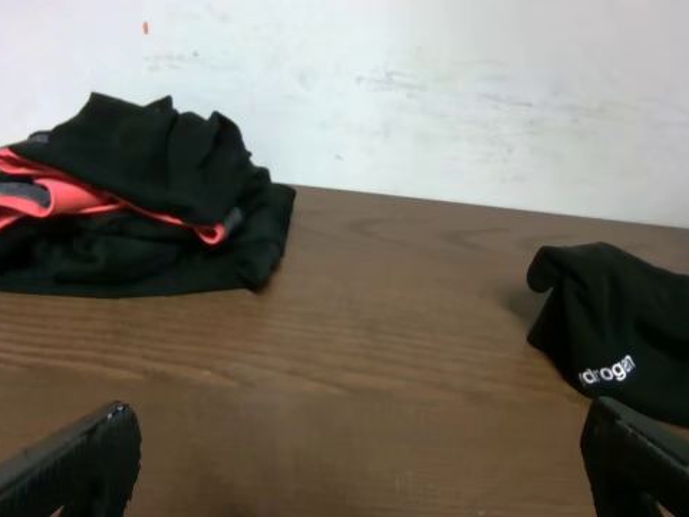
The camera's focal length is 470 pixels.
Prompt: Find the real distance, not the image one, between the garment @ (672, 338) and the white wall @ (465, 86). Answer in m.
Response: 0.360

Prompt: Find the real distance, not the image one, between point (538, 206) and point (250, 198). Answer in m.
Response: 0.412

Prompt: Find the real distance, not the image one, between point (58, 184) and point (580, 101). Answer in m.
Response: 0.570

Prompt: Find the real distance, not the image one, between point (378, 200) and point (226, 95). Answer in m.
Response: 0.227

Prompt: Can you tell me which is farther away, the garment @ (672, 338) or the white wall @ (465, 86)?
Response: white wall

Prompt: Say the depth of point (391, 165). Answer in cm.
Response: 60.9

